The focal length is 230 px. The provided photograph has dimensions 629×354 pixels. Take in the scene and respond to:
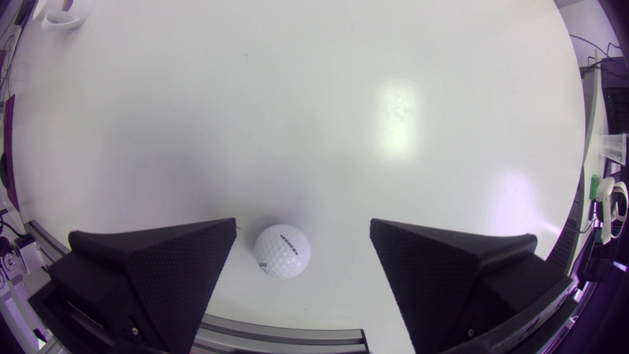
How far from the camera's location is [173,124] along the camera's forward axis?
171 mm

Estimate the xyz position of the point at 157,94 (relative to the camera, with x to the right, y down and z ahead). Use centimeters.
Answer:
(-13.6, -6.6, 16.7)

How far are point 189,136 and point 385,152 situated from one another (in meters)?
0.164

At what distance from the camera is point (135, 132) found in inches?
6.76

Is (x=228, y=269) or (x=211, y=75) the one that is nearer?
(x=211, y=75)

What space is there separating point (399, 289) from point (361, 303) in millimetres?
149

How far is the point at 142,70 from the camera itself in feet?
0.535

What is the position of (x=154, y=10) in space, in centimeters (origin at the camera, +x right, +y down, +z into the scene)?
(-16.0, -16.5, 15.3)

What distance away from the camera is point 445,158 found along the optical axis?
6.94 inches

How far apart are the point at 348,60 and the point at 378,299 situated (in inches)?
9.02

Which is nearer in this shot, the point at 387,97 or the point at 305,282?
the point at 387,97

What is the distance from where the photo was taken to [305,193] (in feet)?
0.591

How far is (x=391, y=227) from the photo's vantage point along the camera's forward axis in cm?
9.1

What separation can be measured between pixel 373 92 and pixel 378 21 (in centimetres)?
6.8

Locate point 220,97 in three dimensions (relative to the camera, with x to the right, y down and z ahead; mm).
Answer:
(-69, -56, 169)

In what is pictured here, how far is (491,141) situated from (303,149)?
196mm

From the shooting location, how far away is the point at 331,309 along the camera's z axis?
197mm

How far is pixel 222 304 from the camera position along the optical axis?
19.7 centimetres

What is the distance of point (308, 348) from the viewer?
175mm

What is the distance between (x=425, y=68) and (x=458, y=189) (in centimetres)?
11.8

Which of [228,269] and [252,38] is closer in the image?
[252,38]
